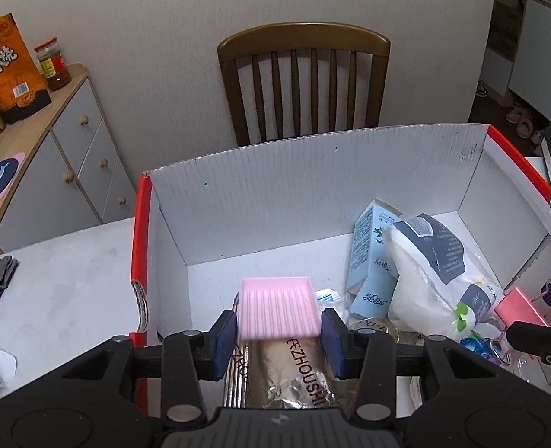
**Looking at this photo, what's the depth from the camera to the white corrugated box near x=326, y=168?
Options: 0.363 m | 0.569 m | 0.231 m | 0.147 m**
0.231 m

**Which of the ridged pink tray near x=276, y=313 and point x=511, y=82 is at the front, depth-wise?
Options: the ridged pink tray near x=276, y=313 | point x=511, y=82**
the ridged pink tray near x=276, y=313

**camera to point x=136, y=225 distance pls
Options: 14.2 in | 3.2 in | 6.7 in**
6.7 in

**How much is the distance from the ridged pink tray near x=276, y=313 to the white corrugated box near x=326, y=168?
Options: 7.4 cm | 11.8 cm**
11.8 cm

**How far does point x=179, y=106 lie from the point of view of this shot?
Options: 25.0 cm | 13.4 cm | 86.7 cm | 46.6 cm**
86.7 cm

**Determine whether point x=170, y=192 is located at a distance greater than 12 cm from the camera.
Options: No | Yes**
Yes

